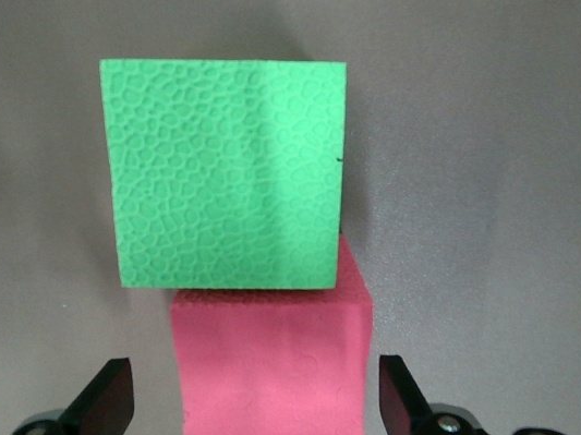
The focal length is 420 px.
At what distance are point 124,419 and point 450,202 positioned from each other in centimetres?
14.9

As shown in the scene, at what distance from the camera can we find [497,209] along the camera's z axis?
181mm

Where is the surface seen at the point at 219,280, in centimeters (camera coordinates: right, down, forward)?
(-2.0, 1.8, 11.8)

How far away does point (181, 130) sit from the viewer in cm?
10.6

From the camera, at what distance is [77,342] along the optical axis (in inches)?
7.46

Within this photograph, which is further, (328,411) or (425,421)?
(328,411)

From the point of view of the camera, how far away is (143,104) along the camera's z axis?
10.4 centimetres

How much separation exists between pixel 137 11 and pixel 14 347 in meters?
0.15

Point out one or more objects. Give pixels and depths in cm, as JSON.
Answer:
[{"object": "red block", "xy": [270, 378], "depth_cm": 13.0}, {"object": "green block", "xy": [225, 170], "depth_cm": 10.9}]

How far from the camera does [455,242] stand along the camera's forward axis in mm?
184

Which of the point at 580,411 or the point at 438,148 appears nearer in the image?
the point at 438,148

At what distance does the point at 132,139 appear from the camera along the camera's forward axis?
106mm

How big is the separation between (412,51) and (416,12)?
0.01 meters

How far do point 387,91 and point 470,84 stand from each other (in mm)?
33

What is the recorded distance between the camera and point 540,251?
187mm

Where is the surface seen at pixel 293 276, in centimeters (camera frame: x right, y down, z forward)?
(0.1, 1.6, 11.8)

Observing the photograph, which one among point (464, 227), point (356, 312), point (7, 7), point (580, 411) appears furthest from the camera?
point (580, 411)

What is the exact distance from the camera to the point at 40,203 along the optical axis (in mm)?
170
